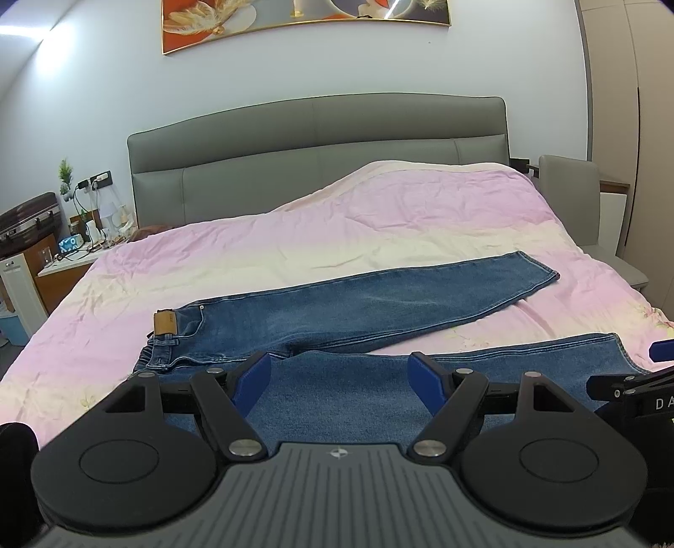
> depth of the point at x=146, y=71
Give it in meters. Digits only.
1.131
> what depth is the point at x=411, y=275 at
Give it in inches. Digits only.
29.0
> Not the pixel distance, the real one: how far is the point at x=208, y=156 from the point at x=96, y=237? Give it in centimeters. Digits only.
89.9
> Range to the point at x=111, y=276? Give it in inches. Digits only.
32.0
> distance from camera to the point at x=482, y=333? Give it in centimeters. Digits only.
55.6
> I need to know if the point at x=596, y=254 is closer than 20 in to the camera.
No
